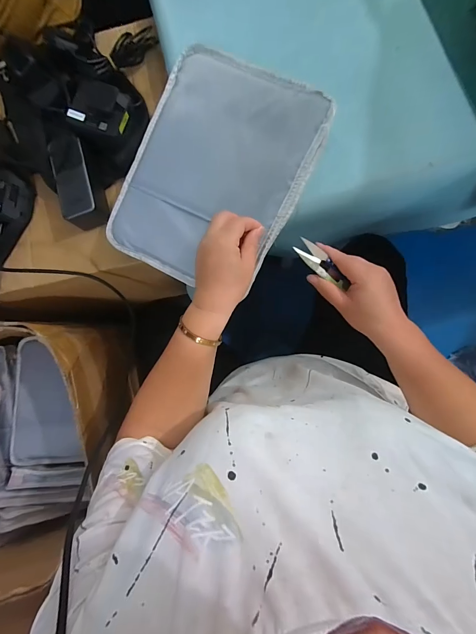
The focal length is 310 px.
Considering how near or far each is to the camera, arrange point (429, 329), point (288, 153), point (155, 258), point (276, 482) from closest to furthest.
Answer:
point (276, 482) < point (288, 153) < point (155, 258) < point (429, 329)

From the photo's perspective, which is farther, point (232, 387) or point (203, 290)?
point (232, 387)

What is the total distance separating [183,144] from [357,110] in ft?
0.810

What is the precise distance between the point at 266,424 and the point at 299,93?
399 mm

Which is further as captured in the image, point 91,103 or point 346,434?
point 91,103

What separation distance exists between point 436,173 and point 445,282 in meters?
0.813

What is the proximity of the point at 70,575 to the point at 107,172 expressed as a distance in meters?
0.506

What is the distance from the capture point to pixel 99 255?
501 millimetres

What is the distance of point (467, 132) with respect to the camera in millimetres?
394

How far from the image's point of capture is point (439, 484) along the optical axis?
0.223m

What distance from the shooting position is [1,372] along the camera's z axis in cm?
75.9

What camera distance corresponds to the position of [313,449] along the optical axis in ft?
0.856

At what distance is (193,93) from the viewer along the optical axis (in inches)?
16.33

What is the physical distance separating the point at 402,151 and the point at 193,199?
0.294 metres

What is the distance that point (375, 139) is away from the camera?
42.9 cm

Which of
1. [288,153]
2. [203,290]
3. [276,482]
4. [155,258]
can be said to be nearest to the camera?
[276,482]

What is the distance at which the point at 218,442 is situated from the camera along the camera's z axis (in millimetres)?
269

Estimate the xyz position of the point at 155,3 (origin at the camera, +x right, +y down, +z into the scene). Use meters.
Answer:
(-0.126, -0.482, 0.475)

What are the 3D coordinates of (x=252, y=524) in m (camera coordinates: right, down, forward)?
(0.010, 0.147, 0.218)

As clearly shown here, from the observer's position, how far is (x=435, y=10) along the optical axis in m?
0.429

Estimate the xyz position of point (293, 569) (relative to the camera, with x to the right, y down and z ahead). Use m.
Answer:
(0.034, 0.157, 0.192)

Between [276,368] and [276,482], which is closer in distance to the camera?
[276,482]

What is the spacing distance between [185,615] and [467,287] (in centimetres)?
119.2
